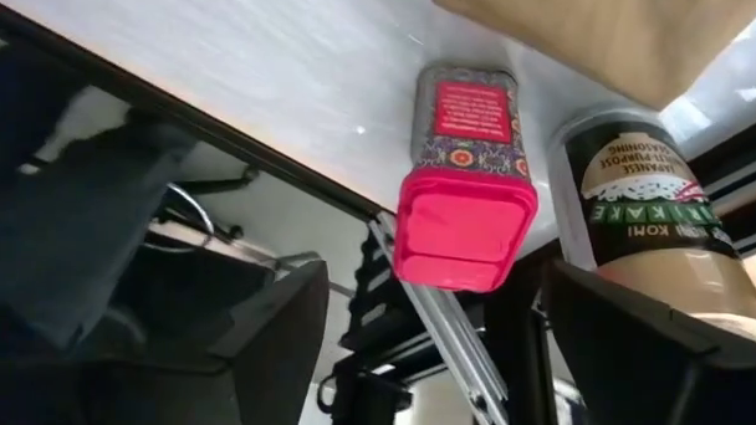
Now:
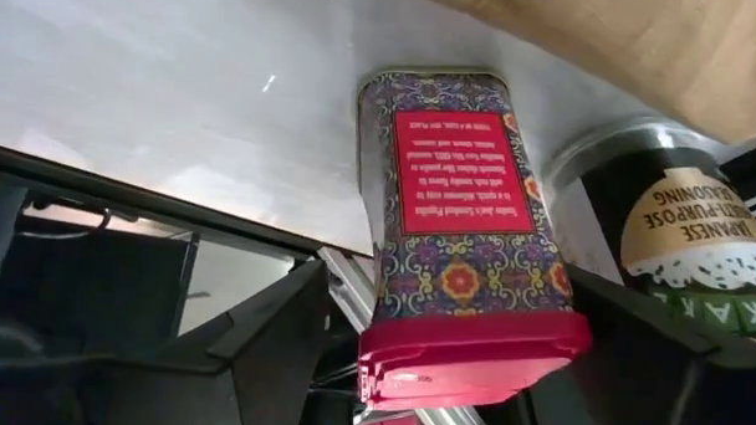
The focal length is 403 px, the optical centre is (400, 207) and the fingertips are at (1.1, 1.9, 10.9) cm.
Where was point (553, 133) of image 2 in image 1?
[549, 115]
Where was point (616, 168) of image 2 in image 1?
[587, 134]
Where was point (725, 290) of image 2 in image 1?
[642, 200]
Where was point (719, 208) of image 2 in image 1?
[654, 156]
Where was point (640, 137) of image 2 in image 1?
[608, 116]
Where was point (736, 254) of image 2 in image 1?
[657, 181]
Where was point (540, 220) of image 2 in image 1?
[516, 139]
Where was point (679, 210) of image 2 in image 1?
[623, 156]
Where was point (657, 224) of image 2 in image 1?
[607, 165]
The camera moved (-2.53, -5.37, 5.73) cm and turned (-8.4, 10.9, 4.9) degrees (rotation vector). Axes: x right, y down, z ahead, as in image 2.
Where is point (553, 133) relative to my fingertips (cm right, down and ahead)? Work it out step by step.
Match in image 1: (549, 115)
Lens distortion: small
Corrected for the turn = (549, 115) rotated by (8.4, -10.9, -4.9) degrees = (461, 47)
Disparity in x = 461 - 553 = -92 px
Pixels from centre = 461 - 400 = 61 px
Depth = (focal length × move right - pixels from centre × move ahead) / disparity = (403 × (-2.53) - 61 × 5.73) / (-92) = (-1019.59 - 349.53) / (-92) = -1369.12 / (-92) = 14.9 cm
Right of the camera = (x - centre x) × depth / focal length = (553 - 400) × 14.9 / 403 = 5.7 cm
Down from the camera = (y - centre y) × depth / focal length = (133 - 207) × 14.9 / 403 = -2.7 cm
From the fingertips = (right, down, depth) - fingertips = (5.7, -2.7, 14.9) - (1.1, 1.9, 10.9) = (4.6, -4.6, 4.0) cm
Would closing now pinch that exact spot? no
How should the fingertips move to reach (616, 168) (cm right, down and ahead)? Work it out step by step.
Match in image 1: (587, 134)
Lens distortion: small
Corrected for the turn = (587, 134) rotated by (8.4, -10.9, -4.9) degrees = (497, 65)
Disparity in x = 497 - 616 = -119 px
Pixels from centre = 497 - 400 = 97 px
Depth = (focal length × move right - pixels from centre × move ahead) / disparity = (403 × (-2.53) - 97 × 5.73) / (-119) = (-1019.59 - 555.81) / (-119) = -1575.4 / (-119) = 13.2 cm
Right of the camera = (x - centre x) × depth / focal length = (616 - 400) × 13.2 / 403 = 7.1 cm
Down from the camera = (y - centre y) × depth / focal length = (168 - 207) × 13.2 / 403 = -1.3 cm
From the fingertips = (right, down, depth) - fingertips = (7.1, -1.3, 13.2) - (1.1, 1.9, 10.9) = (6.0, -3.2, 2.3) cm
Would closing now pinch that exact spot? no
